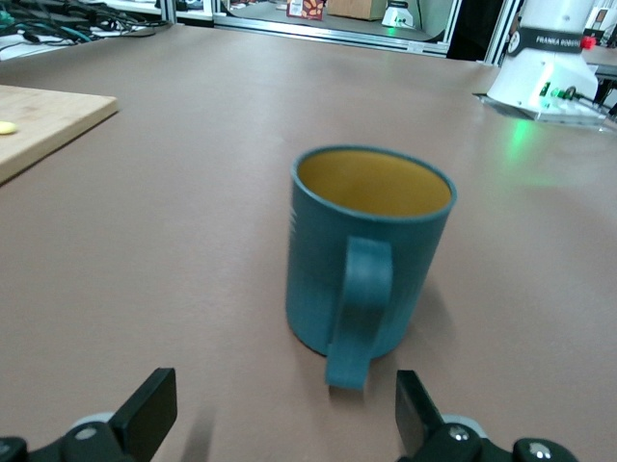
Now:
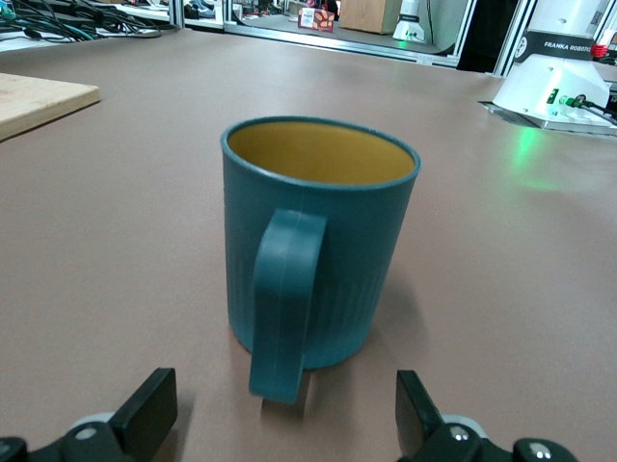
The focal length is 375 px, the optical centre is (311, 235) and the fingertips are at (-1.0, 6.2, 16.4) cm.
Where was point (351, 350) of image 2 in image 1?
[395, 343]
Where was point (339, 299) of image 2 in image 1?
[393, 304]
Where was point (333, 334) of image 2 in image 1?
[383, 331]
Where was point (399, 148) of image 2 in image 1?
[435, 175]
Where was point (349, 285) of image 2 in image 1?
[401, 292]
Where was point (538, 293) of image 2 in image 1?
[543, 284]
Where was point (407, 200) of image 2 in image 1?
[444, 223]
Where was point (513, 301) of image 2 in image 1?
[522, 293]
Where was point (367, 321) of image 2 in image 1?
[408, 318]
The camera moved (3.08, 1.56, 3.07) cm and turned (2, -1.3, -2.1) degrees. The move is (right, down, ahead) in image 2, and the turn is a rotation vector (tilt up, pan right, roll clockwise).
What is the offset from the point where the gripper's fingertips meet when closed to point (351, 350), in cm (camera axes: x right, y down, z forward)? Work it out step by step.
Same point in image 1: (395, 343)
Lens distortion: small
Without the rotation = (395, 343) rotated by (-2, 1.3, 2.1) degrees = (401, 361)
Disparity in x = 401 - 351 = 50 px
Pixels from centre = 401 - 311 = 90 px
Depth = (focal length * move right - pixels from centre * move ahead) / disparity = (375 * 3.08 - 90 * 3.07) / 50 = (1155 - 276.3) / 50 = 878.7 / 50 = 17.6 cm
Right of the camera = (x - centre x) * depth / focal length = (351 - 311) * 17.6 / 375 = 1.9 cm
Down from the camera = (y - centre y) * depth / focal length = (350 - 235) * 17.6 / 375 = 5.4 cm
Offset = (right, down, depth) - fingertips = (1.9, 5.4, 17.6) - (-1.0, 6.2, 16.4) = (2.9, -0.8, 1.2) cm
Between the fingers? maybe
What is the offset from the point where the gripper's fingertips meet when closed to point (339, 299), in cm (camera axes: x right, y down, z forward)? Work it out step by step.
Same point in image 1: (393, 304)
Lens distortion: small
Without the rotation = (393, 304) rotated by (-2, 1.3, 2.1) degrees = (400, 321)
Disparity in x = 400 - 339 = 61 px
Pixels from centre = 400 - 311 = 89 px
Depth = (focal length * move right - pixels from centre * move ahead) / disparity = (375 * 3.08 - 89 * 3.07) / 61 = (1155 - 273.23) / 61 = 881.77 / 61 = 14.5 cm
Right of the camera = (x - centre x) * depth / focal length = (339 - 311) * 14.5 / 375 = 1.1 cm
Down from the camera = (y - centre y) * depth / focal length = (299 - 235) * 14.5 / 375 = 2.5 cm
Offset = (right, down, depth) - fingertips = (1.1, 2.5, 14.5) - (-1.0, 6.2, 16.4) = (2.1, -3.7, -1.9) cm
Between the fingers? no
